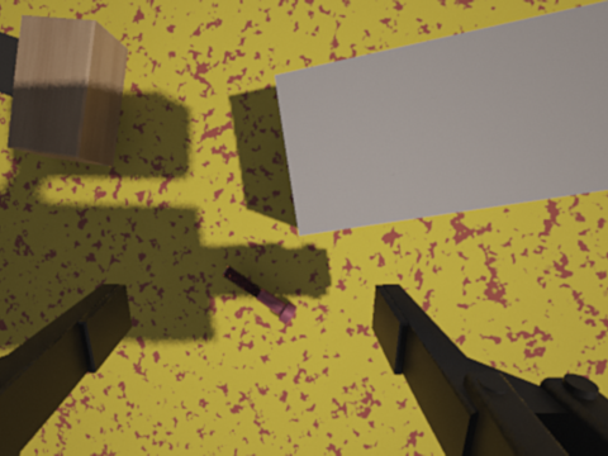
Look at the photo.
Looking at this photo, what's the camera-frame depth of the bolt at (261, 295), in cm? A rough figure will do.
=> The camera is 13 centimetres from the bolt at (261, 295).
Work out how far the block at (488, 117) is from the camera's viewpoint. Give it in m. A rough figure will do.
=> 0.09 metres from the camera.
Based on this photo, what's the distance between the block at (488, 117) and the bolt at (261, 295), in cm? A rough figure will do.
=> 10 centimetres or so.
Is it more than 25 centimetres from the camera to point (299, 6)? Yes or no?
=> No
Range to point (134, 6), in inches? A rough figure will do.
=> 5 inches.
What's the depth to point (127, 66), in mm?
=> Depth: 139 millimetres.
